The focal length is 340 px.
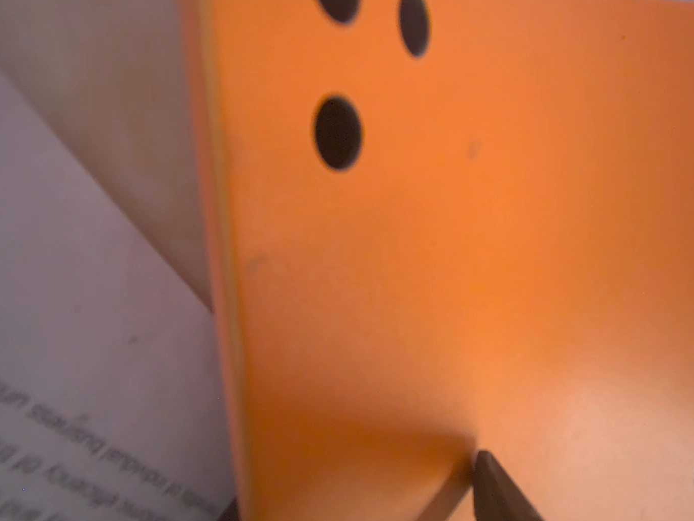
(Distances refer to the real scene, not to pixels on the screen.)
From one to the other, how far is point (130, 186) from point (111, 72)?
17 millimetres

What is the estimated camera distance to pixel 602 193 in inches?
3.88

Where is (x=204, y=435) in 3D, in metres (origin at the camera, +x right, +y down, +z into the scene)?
(-0.032, 0.037, 0.079)

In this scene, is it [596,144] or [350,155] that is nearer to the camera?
[350,155]

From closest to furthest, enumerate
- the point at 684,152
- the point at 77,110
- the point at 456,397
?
the point at 77,110 < the point at 456,397 < the point at 684,152

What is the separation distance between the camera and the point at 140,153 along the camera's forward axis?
0.216 ft

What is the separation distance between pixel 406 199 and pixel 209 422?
0.211 feet

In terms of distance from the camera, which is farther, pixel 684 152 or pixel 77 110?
pixel 684 152

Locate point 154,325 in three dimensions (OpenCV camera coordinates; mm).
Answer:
(-37, 12, 69)

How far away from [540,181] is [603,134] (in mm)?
29

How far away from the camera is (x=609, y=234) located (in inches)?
3.92

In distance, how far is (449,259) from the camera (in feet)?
0.263

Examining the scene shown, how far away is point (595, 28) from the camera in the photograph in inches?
3.77

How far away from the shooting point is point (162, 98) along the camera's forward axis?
6.6 centimetres

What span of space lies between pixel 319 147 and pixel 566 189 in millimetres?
75

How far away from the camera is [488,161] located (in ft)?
0.274

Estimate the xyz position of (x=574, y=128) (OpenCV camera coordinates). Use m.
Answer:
(0.066, -0.035, 0.094)

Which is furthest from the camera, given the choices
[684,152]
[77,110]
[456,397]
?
[684,152]

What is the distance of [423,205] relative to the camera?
7.5 cm

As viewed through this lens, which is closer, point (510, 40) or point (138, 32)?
point (138, 32)

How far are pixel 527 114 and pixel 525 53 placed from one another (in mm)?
14

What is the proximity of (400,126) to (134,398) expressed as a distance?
0.236ft

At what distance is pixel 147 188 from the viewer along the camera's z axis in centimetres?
6.7
